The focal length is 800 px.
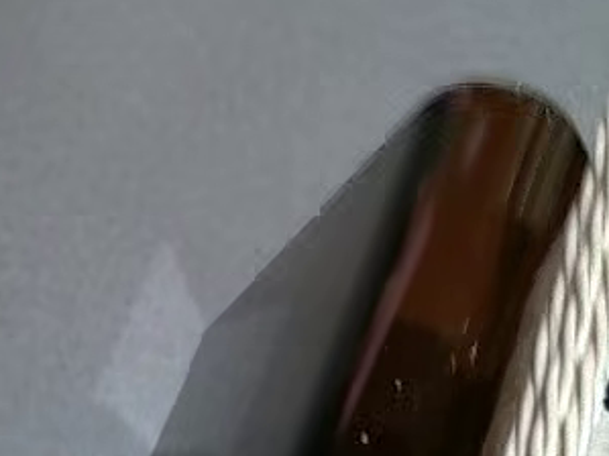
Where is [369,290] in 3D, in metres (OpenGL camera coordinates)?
(0.020, -0.020, -0.261)

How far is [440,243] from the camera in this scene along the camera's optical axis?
0.257 metres

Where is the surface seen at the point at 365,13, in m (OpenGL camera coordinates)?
(0.049, 0.183, -0.725)

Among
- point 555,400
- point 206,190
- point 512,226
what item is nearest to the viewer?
point 555,400

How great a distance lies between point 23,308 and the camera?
1.867 ft

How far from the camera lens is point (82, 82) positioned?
0.658 m

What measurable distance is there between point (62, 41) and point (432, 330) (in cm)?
52.7

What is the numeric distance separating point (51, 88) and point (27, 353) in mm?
226

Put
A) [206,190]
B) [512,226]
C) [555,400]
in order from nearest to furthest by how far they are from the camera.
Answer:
[555,400]
[512,226]
[206,190]

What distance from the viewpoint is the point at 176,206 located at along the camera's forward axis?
0.622 metres

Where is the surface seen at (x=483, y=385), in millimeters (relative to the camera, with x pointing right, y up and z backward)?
(50, -45, -233)

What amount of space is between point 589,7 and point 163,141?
39.3cm

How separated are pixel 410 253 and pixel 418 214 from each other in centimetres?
1.5

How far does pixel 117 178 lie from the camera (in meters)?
0.625

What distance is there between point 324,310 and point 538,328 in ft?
0.348

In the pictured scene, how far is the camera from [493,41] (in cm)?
72.9

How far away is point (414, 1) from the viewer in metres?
0.737

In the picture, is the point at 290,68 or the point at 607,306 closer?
the point at 607,306

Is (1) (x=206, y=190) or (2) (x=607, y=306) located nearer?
(2) (x=607, y=306)

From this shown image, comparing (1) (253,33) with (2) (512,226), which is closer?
(2) (512,226)

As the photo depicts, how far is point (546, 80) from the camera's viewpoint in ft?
2.361

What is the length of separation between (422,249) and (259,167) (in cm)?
39.7

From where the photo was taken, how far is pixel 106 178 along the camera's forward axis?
62.4 centimetres
